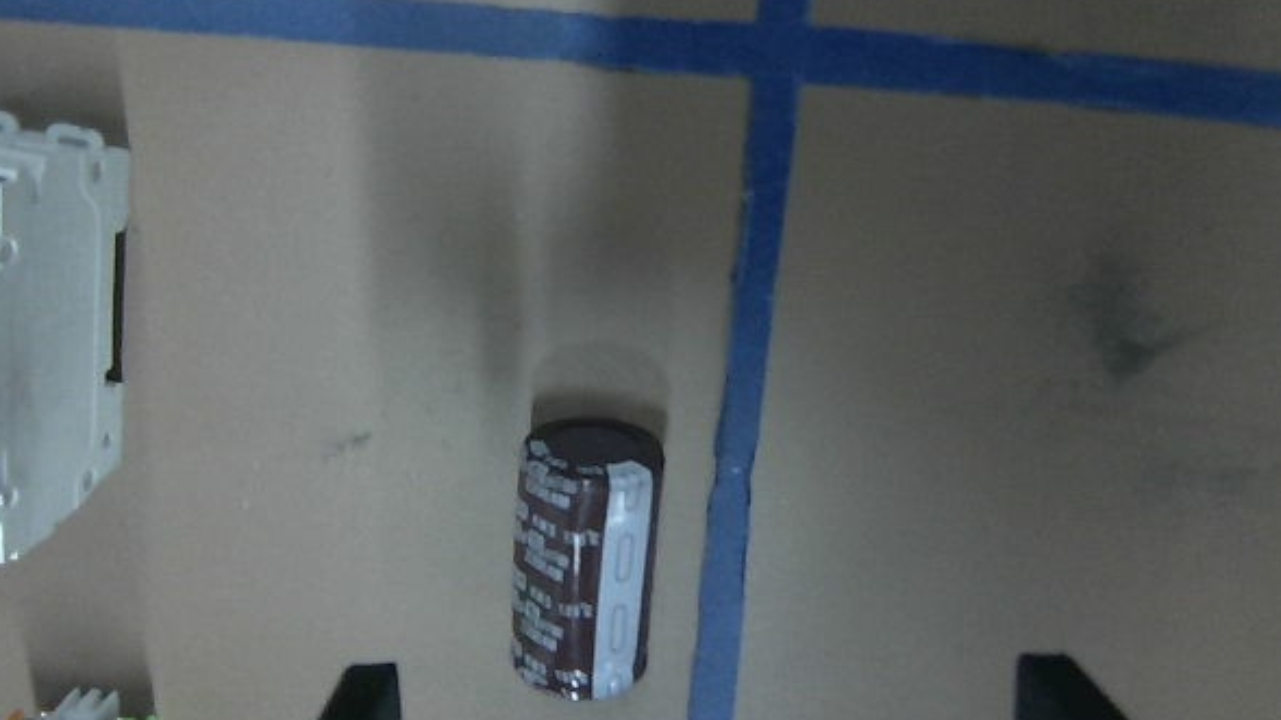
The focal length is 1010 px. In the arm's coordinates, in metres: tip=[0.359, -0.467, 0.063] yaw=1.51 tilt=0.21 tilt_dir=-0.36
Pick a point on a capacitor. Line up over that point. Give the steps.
Capacitor: pixel (588, 470)
Where the gripper would land: (695, 487)
Gap right in the image ~ -0.021 m
Gap up in the image ~ 0.016 m
Image right, in the arm's axes = (cos(yaw), sin(yaw)) = (cos(1.51), sin(1.51)) = (0.061, 0.998)
Image up, in the arm's axes = (-sin(yaw), cos(yaw)) = (-0.998, 0.061)
Move = gap right * image right + gap up * image up = -0.021 * (0.061, 0.998) + 0.016 * (-0.998, 0.061) = (-0.017, -0.020) m
New position = tip + move = (0.359, -0.467) + (-0.017, -0.020) = (0.342, -0.487) m
Distance to move = sqrt((-0.017)**2 + (-0.020)**2) = 0.026 m
Lined up before the move (within 0.02 m)? 0.026 >= 0.02, so no
